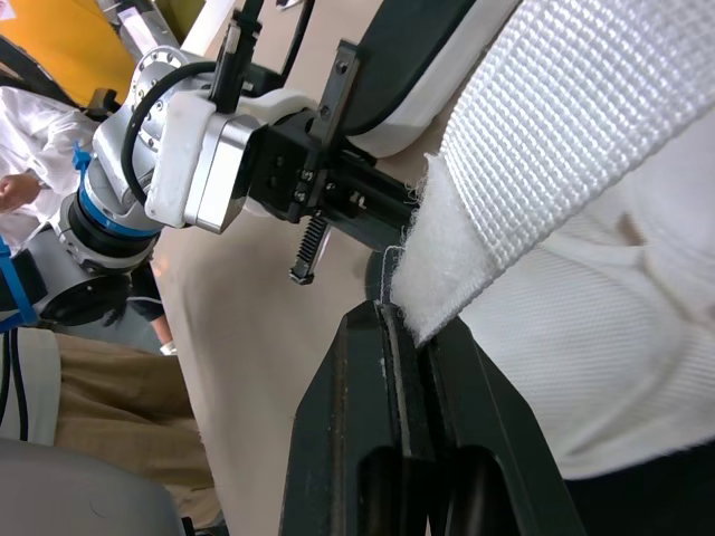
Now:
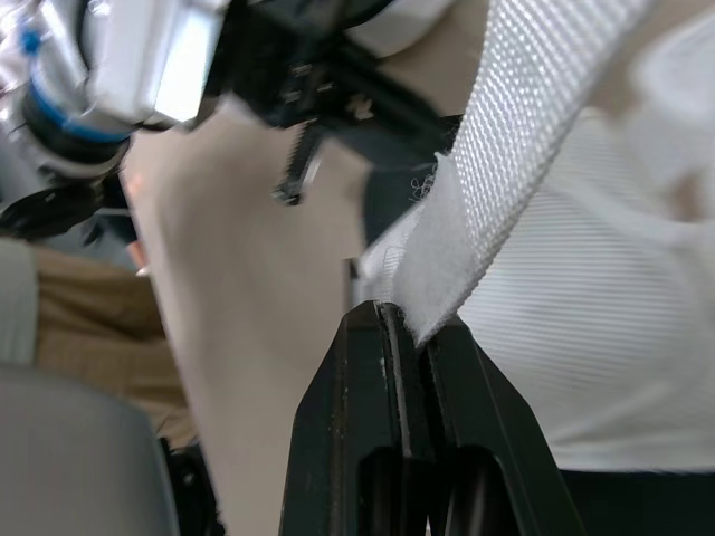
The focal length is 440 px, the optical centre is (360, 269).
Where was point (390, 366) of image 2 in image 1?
on the gripper
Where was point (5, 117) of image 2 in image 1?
[55, 222]
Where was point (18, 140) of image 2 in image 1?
[65, 240]
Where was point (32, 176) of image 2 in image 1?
[76, 271]
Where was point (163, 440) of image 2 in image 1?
[186, 519]
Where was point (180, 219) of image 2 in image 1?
[203, 302]
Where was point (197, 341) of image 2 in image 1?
[219, 416]
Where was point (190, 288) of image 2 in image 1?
[213, 366]
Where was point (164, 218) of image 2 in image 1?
[188, 301]
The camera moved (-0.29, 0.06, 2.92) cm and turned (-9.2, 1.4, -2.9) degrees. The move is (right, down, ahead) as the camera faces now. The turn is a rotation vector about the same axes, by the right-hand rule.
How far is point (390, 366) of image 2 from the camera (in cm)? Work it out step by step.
Same point in image 1: it moves with the camera, so can't triangulate
Estimated depth ≈ 6.6 cm
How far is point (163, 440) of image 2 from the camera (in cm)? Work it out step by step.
Same point in image 1: (186, 519)
Lens distortion: small
With the camera's turn undone = (186, 519) rotated by (9.2, -1.4, 2.9) degrees = (176, 426)
Disparity in y = 426 - 440 = -14 px
Pixels from centre = 426 - 269 = 157 px
Depth = (focal length * move down - pixels from centre * move ahead) / disparity = (440 * 0.06 - 157 * 2.92) / (-14) = (26.4 - 458.44) / (-14) = -432.04 / (-14) = 30.9 cm
